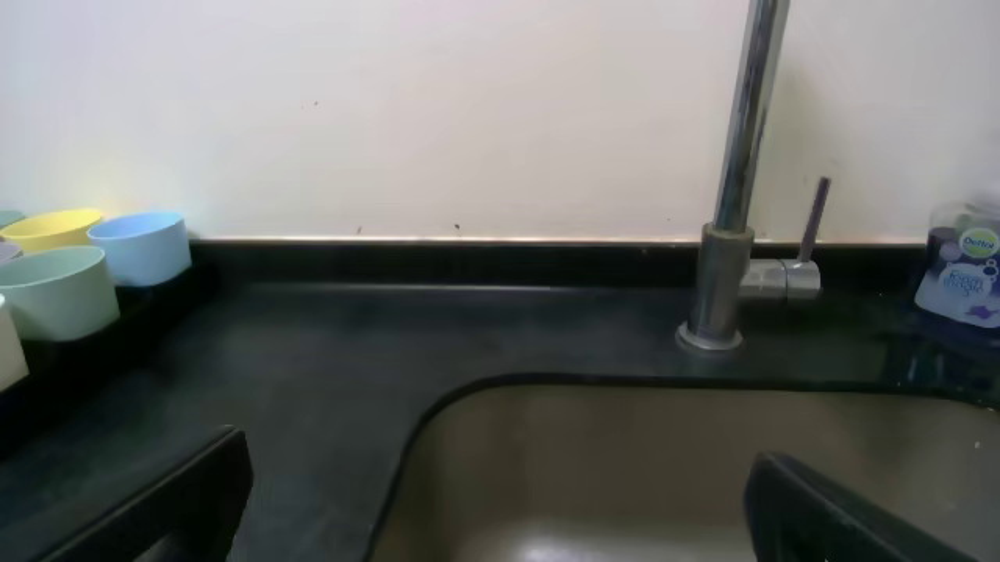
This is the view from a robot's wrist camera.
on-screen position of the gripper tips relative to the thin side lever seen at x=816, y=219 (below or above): Below.
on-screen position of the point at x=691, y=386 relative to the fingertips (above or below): Above.
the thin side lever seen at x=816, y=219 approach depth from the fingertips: 292 millimeters.
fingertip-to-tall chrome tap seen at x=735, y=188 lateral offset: 161 millimeters right.
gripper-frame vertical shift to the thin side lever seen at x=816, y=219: 59 millimeters down.
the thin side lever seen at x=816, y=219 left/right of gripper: Right.
